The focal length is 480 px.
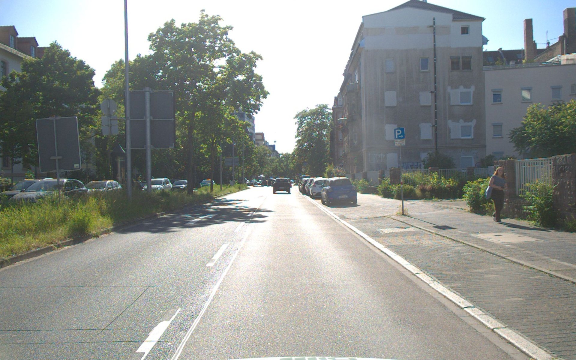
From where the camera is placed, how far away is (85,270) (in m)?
8.04

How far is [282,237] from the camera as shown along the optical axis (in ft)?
41.5

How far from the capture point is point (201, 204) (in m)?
27.4

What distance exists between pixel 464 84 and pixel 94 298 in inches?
2151

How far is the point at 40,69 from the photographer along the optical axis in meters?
38.5

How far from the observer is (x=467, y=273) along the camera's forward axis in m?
7.83

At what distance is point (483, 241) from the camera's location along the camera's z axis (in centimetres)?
1082

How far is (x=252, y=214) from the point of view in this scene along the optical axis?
20147mm

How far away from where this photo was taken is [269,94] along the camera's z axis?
3402cm

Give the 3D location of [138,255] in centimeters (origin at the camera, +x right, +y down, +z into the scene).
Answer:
(-303, 147, 949)

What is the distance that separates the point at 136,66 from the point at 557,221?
74.1ft

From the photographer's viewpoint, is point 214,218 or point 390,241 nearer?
point 390,241

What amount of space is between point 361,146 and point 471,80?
14.6m

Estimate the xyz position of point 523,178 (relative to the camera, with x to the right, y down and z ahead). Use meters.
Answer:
(7.30, 0.05, 15.35)

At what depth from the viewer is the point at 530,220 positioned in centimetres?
1419

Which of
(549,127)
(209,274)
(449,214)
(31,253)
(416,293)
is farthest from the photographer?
(549,127)

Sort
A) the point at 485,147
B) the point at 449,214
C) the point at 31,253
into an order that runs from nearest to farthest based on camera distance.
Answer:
the point at 31,253 < the point at 449,214 < the point at 485,147

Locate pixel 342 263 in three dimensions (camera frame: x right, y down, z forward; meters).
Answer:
(0.90, 1.50, 8.79)

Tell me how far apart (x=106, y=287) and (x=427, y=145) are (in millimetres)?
51702

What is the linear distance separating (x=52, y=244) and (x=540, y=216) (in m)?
12.2

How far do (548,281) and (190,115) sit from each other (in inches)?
1149

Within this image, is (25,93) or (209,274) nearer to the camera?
(209,274)

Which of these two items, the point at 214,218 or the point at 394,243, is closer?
the point at 394,243
